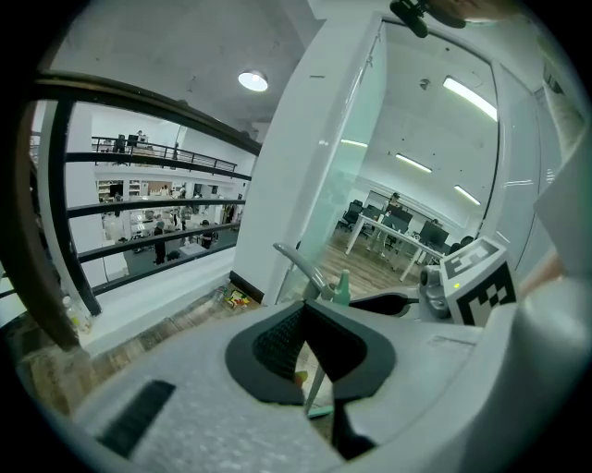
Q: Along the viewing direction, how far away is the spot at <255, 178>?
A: 2.4 feet.
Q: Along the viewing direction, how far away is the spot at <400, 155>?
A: 11.4 feet.
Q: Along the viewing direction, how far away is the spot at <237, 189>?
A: 19.6 feet.
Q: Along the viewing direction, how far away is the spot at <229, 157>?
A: 17.6 feet.
